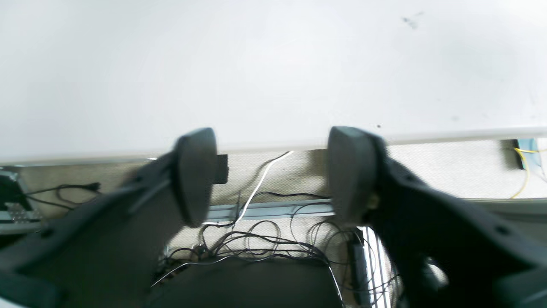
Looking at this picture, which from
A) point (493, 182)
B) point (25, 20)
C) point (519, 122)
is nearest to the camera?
point (519, 122)

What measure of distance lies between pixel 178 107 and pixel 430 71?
0.22 m

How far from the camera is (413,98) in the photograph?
0.19 meters

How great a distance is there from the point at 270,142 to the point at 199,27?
0.13m

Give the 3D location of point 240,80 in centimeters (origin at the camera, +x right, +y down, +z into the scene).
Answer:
(-3.4, -6.8, 20.8)

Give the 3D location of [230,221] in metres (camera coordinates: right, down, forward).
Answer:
(-0.188, 0.255, 0.908)

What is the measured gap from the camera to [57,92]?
0.23 m

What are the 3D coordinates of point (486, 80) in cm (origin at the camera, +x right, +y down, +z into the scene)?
(16.6, -6.0, 18.2)

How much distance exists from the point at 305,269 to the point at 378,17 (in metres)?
0.70

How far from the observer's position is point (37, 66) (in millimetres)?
239

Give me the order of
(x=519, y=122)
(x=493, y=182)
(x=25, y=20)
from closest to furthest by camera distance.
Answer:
(x=519, y=122), (x=25, y=20), (x=493, y=182)

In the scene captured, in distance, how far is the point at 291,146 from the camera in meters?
0.20

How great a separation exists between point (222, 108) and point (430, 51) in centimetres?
18.2

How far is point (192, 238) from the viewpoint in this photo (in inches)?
36.60

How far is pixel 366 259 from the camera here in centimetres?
82.0

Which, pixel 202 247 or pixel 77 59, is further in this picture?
pixel 202 247

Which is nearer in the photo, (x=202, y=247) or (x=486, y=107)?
(x=486, y=107)

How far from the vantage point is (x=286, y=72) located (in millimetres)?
203

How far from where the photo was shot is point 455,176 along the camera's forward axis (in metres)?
0.90

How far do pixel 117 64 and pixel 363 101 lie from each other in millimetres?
234

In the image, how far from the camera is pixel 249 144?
0.20m

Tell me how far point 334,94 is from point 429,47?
8.8 cm

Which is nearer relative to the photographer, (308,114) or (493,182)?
(308,114)
